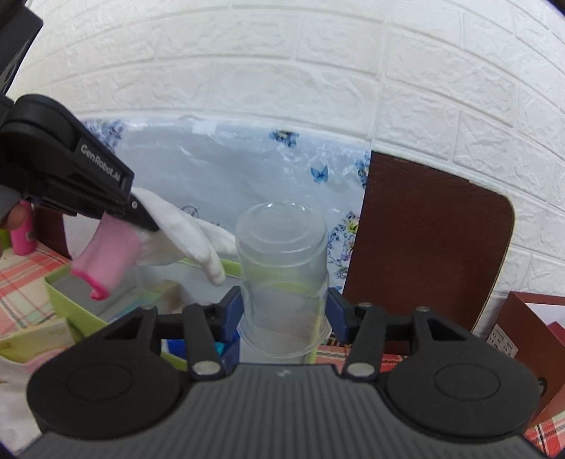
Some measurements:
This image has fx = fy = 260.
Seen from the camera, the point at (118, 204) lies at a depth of 123 mm.
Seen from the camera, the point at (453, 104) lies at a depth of 232 mm.
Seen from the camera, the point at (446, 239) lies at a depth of 254 mm.
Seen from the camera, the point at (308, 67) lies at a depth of 254 mm.
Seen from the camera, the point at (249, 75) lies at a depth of 268 mm.
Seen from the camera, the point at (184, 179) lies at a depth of 290 mm.
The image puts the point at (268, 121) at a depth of 280 mm.
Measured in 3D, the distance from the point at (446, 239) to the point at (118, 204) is 304 mm.
